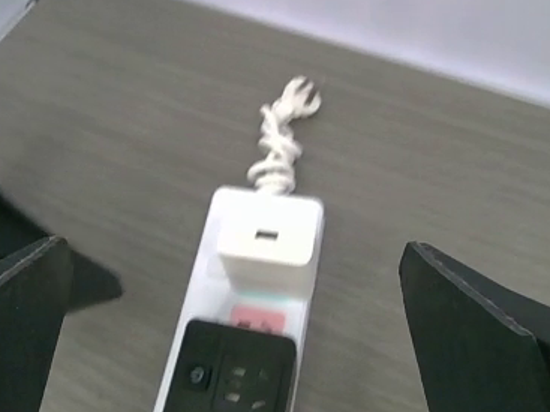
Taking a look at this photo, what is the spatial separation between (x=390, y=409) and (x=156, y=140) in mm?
269

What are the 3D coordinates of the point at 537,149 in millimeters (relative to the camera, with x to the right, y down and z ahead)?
(197, -43, 450)

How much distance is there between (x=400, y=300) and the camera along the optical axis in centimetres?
40.0

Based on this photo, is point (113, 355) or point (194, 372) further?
point (113, 355)

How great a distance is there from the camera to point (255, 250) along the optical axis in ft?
1.080

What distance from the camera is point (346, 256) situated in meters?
0.417

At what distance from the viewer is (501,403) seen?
0.095 meters

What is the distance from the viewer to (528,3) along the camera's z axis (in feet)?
1.353

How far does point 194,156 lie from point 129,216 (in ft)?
0.230

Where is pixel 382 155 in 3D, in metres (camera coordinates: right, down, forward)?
(0.083, -0.040, 0.456)

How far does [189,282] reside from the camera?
1.364 ft

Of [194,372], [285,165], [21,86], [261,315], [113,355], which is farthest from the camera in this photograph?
[21,86]

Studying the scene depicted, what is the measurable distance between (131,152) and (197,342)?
22.0 cm

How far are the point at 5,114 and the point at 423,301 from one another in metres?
0.467

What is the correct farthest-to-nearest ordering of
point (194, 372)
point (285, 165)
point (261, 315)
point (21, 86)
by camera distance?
point (21, 86), point (285, 165), point (261, 315), point (194, 372)

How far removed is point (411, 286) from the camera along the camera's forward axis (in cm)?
14.4

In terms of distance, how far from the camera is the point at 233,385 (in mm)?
292

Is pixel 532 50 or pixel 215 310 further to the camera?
pixel 532 50

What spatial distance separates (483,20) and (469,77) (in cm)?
5.5

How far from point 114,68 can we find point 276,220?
10.56 inches

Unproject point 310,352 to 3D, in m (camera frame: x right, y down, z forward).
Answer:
(0.023, 0.095, 0.387)

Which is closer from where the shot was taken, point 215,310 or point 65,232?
point 215,310

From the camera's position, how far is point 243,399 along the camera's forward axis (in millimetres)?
288
